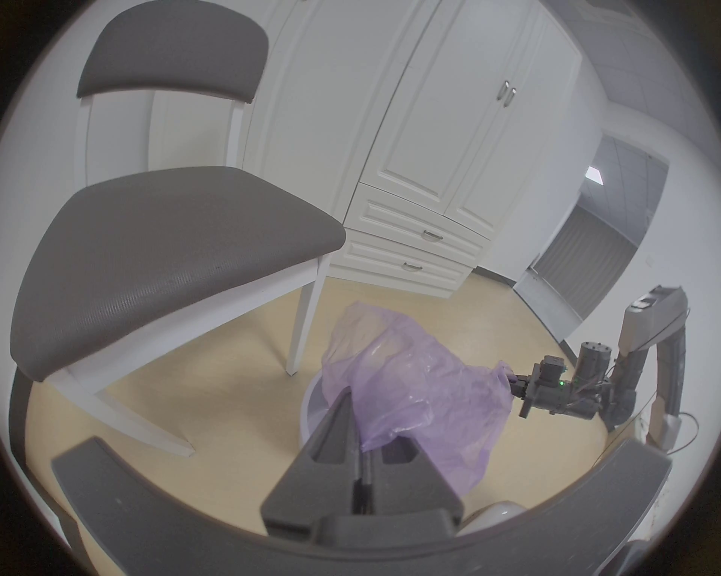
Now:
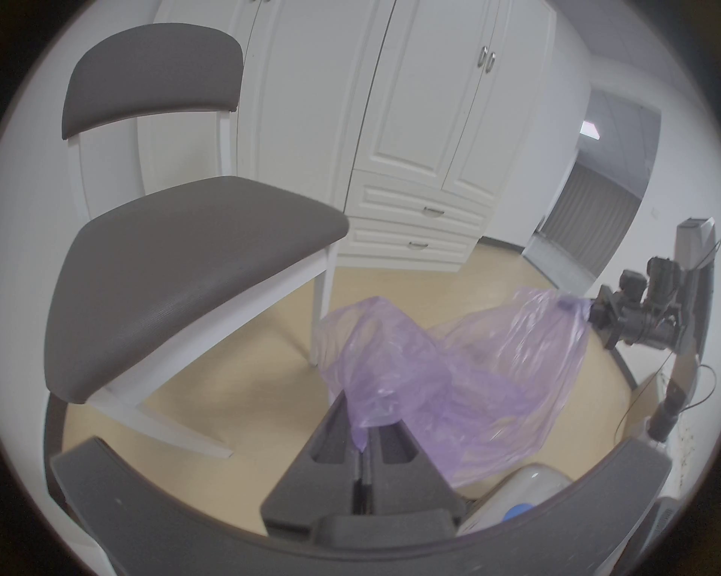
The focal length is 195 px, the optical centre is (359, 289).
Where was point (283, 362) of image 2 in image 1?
[259, 367]
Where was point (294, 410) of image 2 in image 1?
[264, 419]
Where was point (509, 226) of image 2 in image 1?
[503, 259]
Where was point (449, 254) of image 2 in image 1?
[442, 280]
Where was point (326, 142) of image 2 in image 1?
[336, 151]
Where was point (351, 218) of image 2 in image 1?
[349, 230]
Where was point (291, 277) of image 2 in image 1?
[279, 282]
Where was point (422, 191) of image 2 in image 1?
[423, 214]
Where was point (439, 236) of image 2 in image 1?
[434, 261]
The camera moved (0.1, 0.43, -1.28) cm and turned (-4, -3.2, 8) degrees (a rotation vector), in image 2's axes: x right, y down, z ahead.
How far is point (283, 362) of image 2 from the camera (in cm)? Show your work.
Same point in image 1: (259, 367)
Lens distortion: too large to triangulate
Depth by eye ≈ 52.1 cm
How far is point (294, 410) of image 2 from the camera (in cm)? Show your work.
Same point in image 1: (264, 419)
Lens distortion: too large to triangulate
Depth by eye ≈ 42.9 cm
